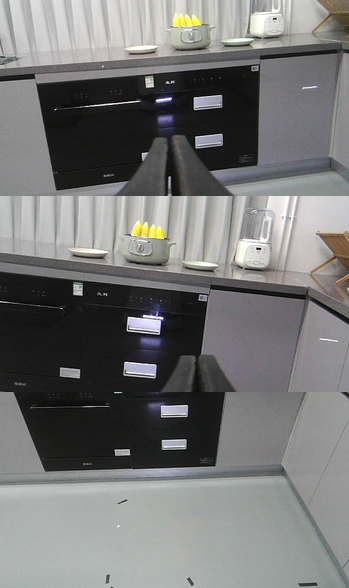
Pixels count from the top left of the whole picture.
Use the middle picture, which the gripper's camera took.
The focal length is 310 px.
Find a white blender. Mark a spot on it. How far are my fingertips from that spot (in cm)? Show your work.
Where the fingertips would meet: at (198, 379), depth: about 12.0 cm
White blender: at (255, 240), depth: about 185.3 cm
Forward = object depth - fingertip depth = 185.3 - 12.0 = 173.3 cm
Right of the fingertips: about 33.7 cm
Down from the fingertips: about -39.8 cm
Straight-line distance = sqrt(forward^2 + right^2 + down^2) = sqrt(173.3^2 + 33.7^2 + (-39.8)^2) = 181.0 cm
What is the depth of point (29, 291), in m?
1.45
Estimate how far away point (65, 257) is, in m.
1.48
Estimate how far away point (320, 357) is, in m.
1.28
